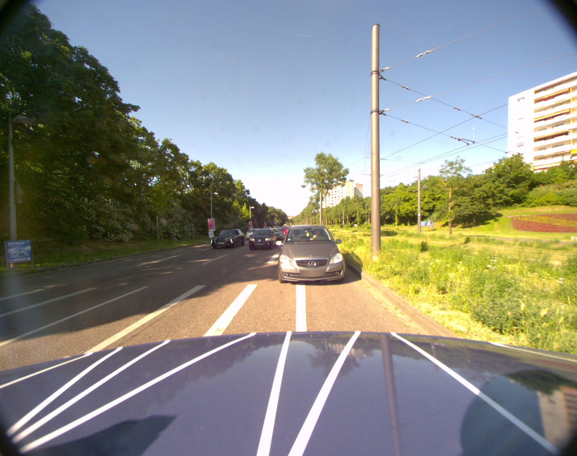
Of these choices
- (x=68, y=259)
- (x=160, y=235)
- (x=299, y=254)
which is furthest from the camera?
(x=160, y=235)

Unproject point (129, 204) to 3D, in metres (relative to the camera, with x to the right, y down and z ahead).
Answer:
(-15.61, -2.47, 19.70)

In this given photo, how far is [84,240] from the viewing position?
12.9 metres

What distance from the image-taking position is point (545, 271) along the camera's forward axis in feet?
20.1

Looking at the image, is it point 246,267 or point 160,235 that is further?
point 160,235

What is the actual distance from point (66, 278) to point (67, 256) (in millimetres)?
5799

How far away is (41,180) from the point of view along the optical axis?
9.82 metres

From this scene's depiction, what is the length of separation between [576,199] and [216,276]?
170ft

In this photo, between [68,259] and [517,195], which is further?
[517,195]

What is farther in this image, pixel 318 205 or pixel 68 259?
pixel 318 205

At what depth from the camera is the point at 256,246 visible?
1361cm

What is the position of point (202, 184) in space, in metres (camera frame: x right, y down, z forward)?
(-12.30, -6.43, 28.40)

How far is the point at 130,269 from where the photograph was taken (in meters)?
8.95

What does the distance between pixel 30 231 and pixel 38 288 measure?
9426 millimetres

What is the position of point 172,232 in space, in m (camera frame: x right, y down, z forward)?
(-12.13, 0.24, 20.97)

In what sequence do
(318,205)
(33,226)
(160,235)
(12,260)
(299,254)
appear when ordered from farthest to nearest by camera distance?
(318,205)
(160,235)
(33,226)
(12,260)
(299,254)

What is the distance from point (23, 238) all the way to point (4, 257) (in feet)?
3.85

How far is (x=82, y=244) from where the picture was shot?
12879 mm

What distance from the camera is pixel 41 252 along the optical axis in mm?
11078

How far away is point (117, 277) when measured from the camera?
24.8 ft

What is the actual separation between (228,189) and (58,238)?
1961cm

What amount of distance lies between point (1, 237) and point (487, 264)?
2252 centimetres

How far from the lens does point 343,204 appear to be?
196 feet
